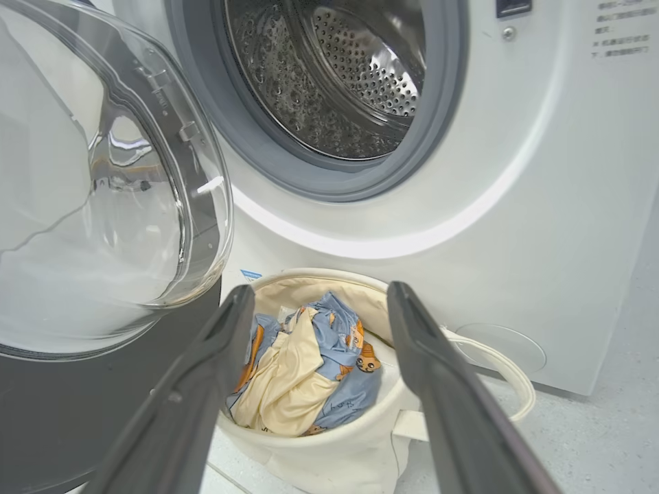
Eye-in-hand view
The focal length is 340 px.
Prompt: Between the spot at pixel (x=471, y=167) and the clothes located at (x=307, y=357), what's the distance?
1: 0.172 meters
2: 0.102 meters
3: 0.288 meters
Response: 3

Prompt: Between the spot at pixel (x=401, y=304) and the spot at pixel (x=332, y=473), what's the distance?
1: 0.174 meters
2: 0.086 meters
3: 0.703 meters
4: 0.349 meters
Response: 4

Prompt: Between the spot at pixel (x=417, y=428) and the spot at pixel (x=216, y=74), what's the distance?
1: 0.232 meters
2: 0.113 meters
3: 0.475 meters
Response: 3

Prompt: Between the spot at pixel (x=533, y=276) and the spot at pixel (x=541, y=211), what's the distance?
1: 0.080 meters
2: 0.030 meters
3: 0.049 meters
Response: 1

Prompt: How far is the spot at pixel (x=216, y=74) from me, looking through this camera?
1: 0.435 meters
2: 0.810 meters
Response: 1

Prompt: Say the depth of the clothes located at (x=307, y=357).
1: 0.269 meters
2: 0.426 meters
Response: 2

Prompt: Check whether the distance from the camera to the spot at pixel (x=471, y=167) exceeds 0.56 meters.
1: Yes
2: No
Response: 2

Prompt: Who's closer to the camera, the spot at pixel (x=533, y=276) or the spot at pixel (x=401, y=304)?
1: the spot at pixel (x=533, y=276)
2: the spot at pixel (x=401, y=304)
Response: 2

